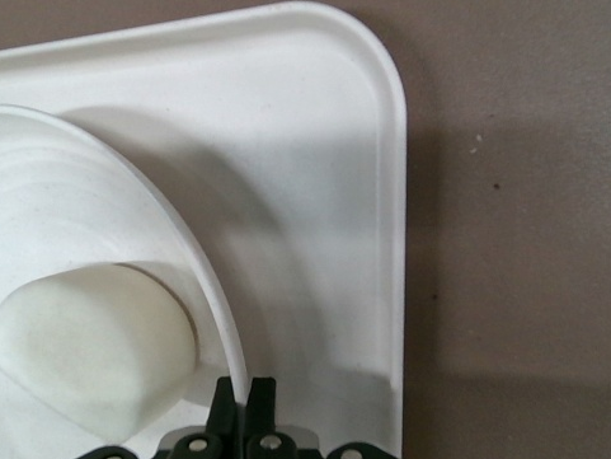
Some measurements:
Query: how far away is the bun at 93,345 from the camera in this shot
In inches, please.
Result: approx. 5.7 inches
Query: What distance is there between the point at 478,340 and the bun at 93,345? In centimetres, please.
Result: approx. 11.5 centimetres
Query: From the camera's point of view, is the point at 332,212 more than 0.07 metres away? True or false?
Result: true
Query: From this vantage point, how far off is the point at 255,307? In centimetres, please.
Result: approx. 16.1 centimetres
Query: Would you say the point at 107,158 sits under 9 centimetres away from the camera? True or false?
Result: false
